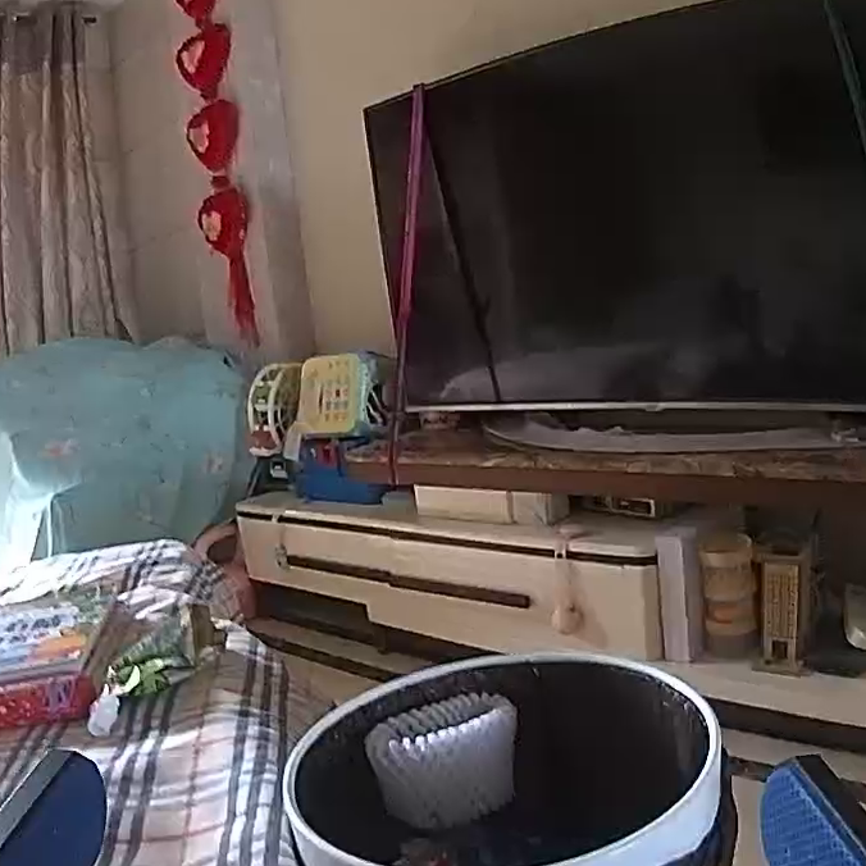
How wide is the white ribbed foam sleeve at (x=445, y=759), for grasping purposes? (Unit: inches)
3.0
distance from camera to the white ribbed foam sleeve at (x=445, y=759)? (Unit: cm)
38.9
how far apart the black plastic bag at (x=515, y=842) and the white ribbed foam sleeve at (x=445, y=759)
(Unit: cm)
6.4
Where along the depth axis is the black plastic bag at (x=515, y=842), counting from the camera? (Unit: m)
0.398
